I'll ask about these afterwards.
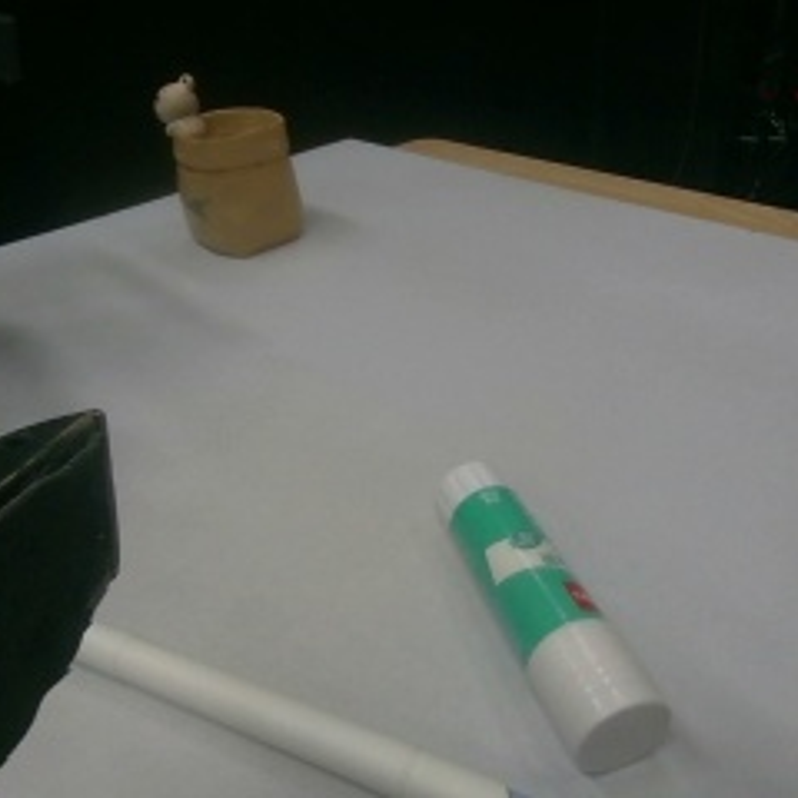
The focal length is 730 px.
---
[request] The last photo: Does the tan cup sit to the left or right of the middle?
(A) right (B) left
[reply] (B) left
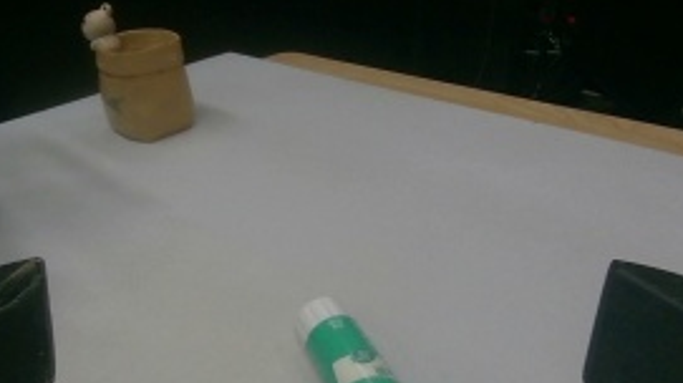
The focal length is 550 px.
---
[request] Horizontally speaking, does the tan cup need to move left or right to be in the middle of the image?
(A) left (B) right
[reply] (B) right
